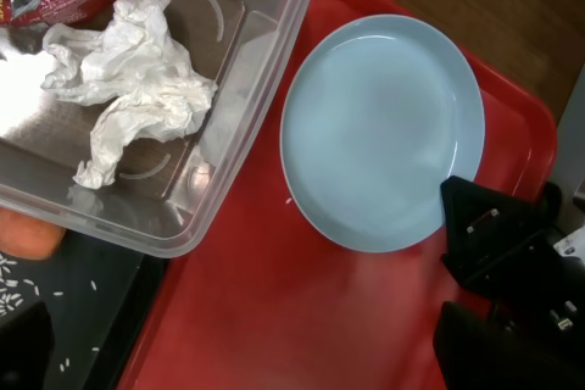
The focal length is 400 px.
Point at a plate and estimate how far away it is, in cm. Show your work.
Location: (383, 117)
Edges: (316, 228), (444, 36)
Apparent span = sqrt((444 - 316)**2 + (228 - 36)**2) = 231 px
True span ~ 18.6 cm
Depth = focal length * true span / apparent span = 400 * 18.6 / 231 = 32.2 cm
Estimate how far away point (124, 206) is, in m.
0.239
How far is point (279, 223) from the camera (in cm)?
31.6
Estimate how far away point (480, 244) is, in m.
0.262
